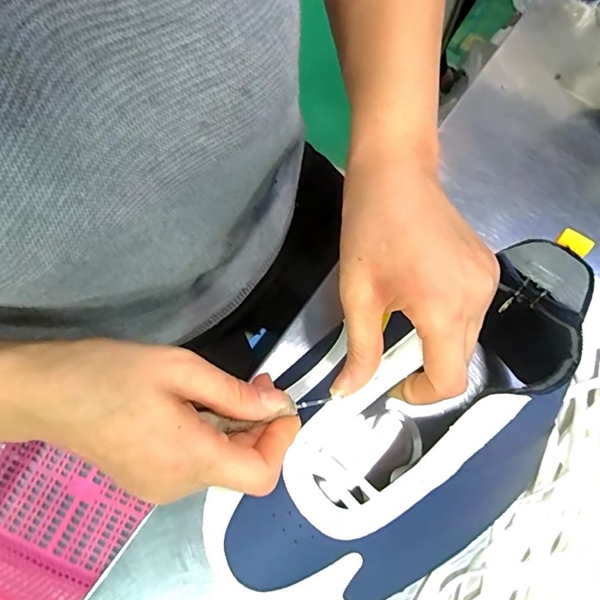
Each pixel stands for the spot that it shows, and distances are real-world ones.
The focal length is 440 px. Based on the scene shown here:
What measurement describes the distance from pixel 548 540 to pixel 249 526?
7.25 inches

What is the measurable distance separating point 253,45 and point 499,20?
50.2 cm

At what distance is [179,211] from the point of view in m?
0.220

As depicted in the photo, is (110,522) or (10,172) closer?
(10,172)

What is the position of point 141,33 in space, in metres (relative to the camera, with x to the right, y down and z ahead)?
(-0.055, -0.093, 0.156)

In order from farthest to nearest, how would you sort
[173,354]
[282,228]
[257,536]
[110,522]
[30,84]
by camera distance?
[110,522] → [282,228] → [257,536] → [173,354] → [30,84]

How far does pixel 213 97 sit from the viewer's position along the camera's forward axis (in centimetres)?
17.8

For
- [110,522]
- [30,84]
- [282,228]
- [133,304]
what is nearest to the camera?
[30,84]

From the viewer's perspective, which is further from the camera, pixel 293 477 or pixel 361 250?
pixel 293 477

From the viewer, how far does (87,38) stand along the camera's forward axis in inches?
5.88

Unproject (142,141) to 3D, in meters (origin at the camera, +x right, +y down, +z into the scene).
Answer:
(-0.062, -0.062, 0.175)

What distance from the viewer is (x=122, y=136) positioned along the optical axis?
6.69 inches

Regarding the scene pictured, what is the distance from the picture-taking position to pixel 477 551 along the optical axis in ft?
0.879

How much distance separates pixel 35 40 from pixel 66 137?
0.030 m

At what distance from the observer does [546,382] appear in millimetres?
222

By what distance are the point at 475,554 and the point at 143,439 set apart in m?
0.217

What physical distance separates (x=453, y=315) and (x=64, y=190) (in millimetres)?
169

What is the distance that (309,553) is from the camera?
0.233m

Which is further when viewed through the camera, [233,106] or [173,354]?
[173,354]

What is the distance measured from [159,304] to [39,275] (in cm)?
14.7

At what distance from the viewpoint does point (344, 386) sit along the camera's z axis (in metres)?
0.242

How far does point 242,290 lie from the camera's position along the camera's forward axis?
0.391 metres

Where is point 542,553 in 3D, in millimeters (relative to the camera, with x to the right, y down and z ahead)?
(148, 155, 262)
